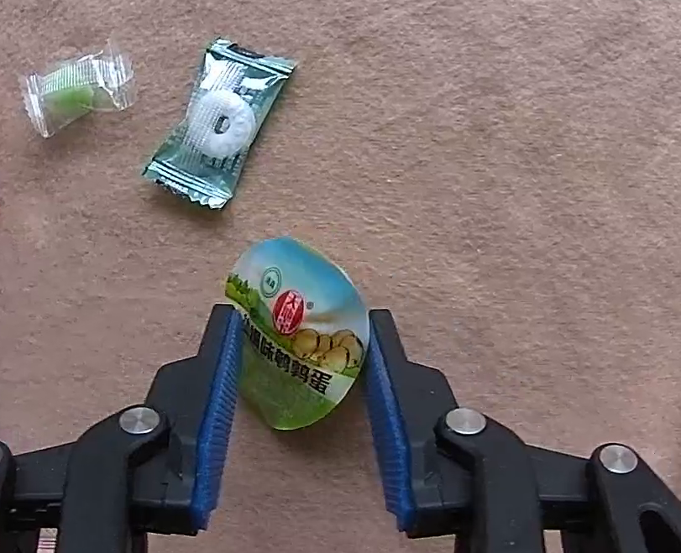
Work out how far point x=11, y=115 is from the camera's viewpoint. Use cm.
14.4 cm.
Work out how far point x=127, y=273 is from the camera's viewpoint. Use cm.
13.9 cm.
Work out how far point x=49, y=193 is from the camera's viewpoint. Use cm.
14.2 cm.
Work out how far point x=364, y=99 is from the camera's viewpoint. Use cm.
13.2 cm.
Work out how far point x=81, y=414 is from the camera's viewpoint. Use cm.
14.1 cm.
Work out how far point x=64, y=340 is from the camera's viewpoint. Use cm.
14.1 cm.
